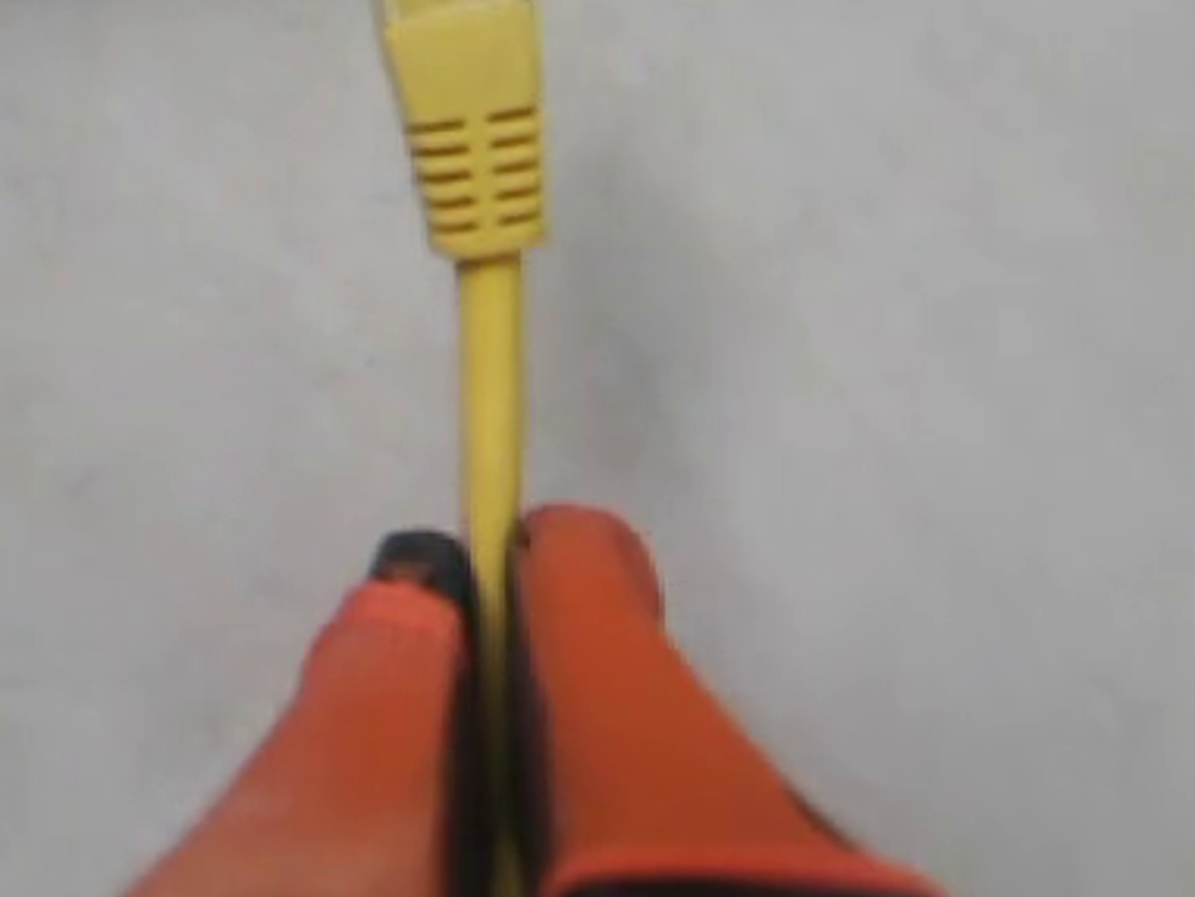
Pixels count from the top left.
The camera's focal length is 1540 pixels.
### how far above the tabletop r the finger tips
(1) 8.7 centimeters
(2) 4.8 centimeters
(2) 4.8 centimeters

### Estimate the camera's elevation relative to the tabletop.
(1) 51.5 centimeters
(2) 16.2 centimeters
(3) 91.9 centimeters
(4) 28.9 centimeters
(2) 16.2 centimeters

